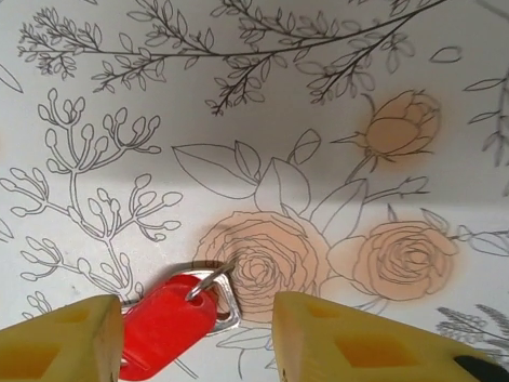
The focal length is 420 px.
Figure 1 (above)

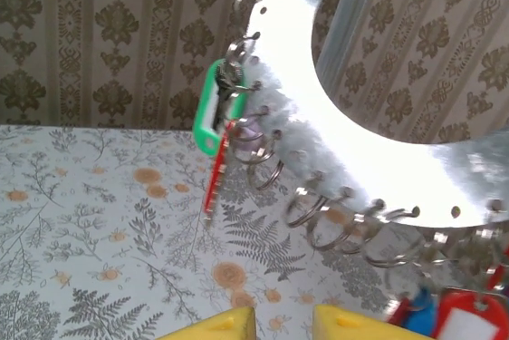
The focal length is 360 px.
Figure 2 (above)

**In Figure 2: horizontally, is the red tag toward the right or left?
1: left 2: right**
2

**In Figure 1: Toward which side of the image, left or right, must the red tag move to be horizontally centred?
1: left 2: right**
2

